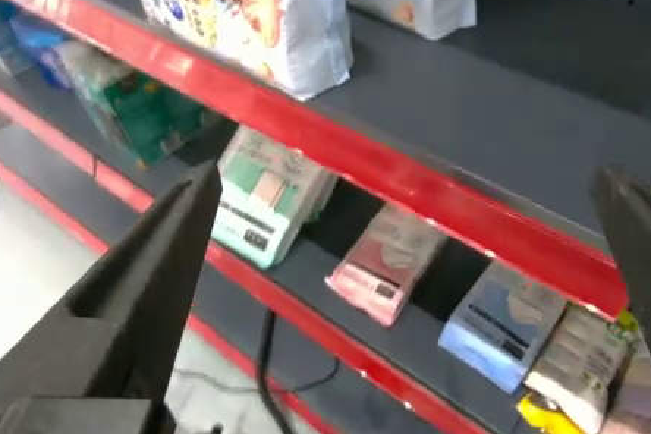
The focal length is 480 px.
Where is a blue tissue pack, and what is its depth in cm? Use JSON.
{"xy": [506, 314], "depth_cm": 66.9}
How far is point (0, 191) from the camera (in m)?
1.46
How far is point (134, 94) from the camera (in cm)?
81.8
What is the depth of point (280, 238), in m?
0.75
